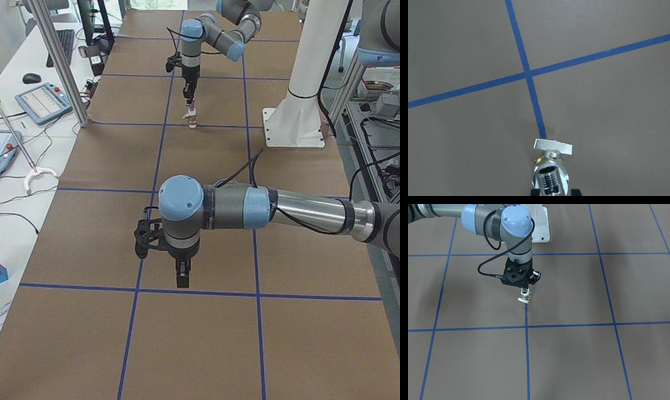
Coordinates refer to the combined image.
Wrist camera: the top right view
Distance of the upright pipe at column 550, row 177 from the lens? 7.4 inches
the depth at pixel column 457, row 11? 11.9 inches
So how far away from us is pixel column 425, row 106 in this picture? 11.8 inches
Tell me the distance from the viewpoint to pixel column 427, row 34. 11.9 inches
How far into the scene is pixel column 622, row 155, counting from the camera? 11.1 inches
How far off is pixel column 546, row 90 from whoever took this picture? 11.4 inches
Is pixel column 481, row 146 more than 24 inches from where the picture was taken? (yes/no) no
